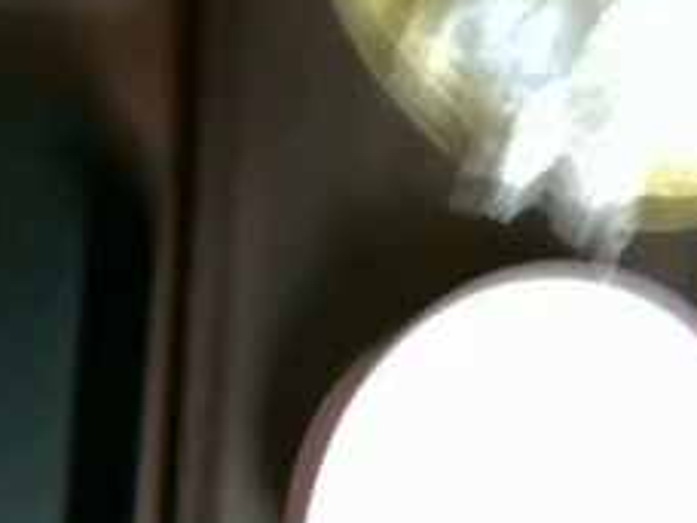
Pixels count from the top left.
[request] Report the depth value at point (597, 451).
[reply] About 274 millimetres from the camera.
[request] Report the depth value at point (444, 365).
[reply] About 260 millimetres from the camera.
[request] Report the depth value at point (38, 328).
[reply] About 233 millimetres from the camera.
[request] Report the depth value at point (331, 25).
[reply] About 270 millimetres from the camera.
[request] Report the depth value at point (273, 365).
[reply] About 257 millimetres from the camera.
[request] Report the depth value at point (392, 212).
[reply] About 273 millimetres from the camera.
